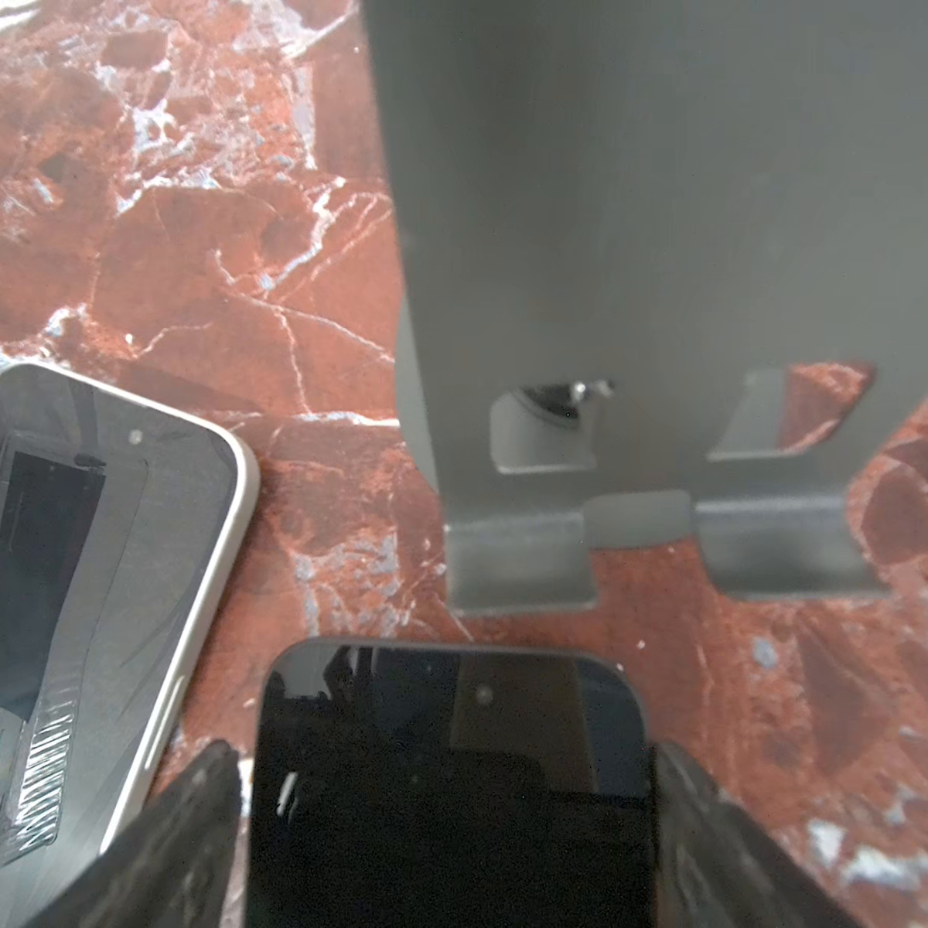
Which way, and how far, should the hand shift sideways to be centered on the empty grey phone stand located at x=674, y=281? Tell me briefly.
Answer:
Approximately 2.3 cm to the right.
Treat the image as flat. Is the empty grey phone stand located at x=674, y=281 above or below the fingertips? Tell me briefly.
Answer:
In the image, the empty grey phone stand located at x=674, y=281 is above the fingertips.
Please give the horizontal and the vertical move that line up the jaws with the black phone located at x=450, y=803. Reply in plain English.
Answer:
0.4 cm to the right and 0.4 cm down in the gripper's frame.
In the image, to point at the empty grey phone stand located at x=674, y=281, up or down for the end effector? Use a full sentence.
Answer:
Shift up, then it points at the empty grey phone stand located at x=674, y=281.
